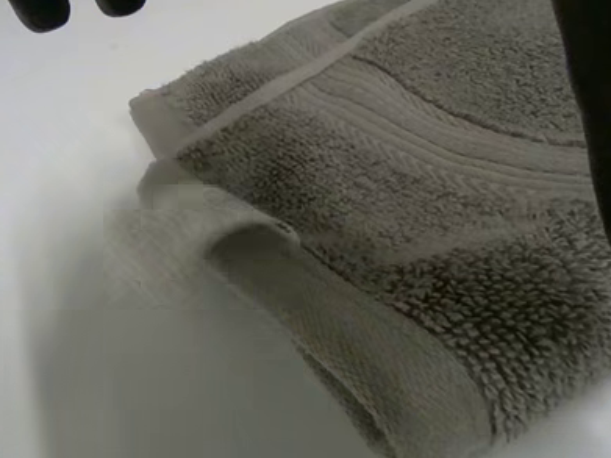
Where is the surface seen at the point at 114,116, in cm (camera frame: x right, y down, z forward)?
(-8.9, -5.3, 28.3)

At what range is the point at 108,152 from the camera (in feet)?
0.854

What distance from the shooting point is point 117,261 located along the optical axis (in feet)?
0.676

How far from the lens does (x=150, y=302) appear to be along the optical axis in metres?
0.191

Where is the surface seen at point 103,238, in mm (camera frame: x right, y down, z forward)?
(-72, 3, 219)

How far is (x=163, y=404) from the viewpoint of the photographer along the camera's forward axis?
16.5cm

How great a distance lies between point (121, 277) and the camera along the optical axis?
0.202 meters

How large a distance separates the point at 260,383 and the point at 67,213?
0.115m

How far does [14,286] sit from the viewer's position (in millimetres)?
210

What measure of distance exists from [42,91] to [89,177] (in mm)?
104

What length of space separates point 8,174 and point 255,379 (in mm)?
166

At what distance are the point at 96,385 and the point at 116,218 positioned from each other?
0.069 meters

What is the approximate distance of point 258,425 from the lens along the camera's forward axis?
15.7 cm

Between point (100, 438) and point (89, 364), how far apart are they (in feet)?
0.080

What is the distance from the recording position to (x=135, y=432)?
0.161 m

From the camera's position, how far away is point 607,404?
0.148 meters

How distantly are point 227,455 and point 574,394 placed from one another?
8.4 centimetres

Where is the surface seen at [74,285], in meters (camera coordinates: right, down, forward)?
(-0.076, 0.018, 0.204)
